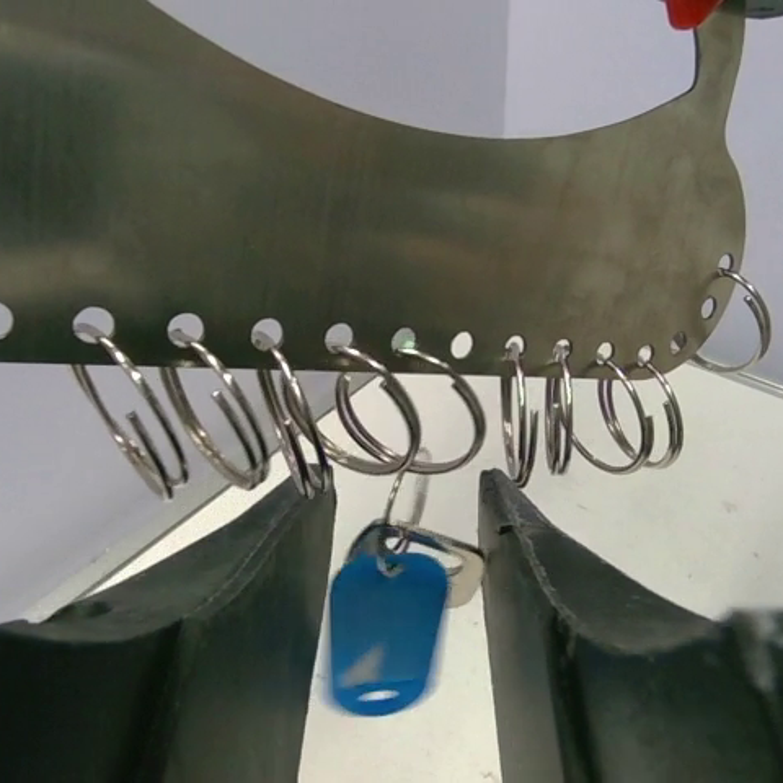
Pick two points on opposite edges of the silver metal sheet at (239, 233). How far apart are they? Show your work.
Physical size: about 3.5 cm
Endpoints: (236, 365), (243, 62)
Size in the image = sqrt((243 - 236)^2 + (365 - 62)^2) = 303 px
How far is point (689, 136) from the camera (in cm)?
11.5
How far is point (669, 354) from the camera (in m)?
0.130
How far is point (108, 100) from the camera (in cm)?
7.3
